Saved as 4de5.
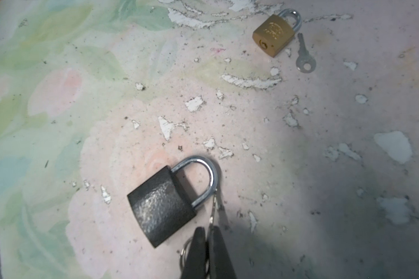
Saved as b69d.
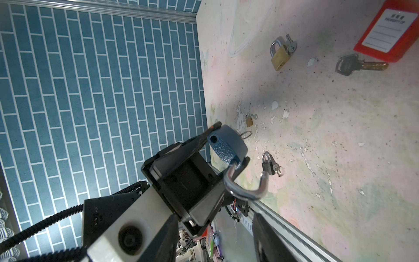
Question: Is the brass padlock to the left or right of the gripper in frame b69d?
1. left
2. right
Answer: 2

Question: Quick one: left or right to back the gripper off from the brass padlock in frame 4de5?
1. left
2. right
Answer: 1

